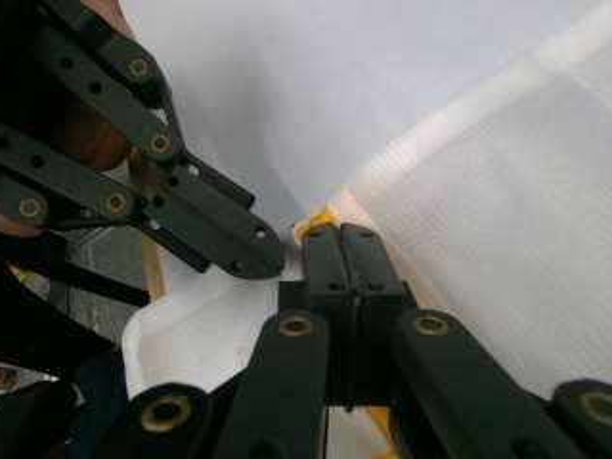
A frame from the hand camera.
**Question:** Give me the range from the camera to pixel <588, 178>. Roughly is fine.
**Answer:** 10 centimeters.

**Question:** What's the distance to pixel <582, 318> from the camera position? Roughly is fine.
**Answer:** 9 centimeters.

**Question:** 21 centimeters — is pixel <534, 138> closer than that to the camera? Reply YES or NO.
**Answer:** YES.

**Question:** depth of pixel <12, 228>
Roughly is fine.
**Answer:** 12 centimeters.

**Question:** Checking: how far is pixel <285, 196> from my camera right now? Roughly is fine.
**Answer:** 15 centimeters.

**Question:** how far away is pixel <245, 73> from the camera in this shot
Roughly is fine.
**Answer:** 19 centimeters.

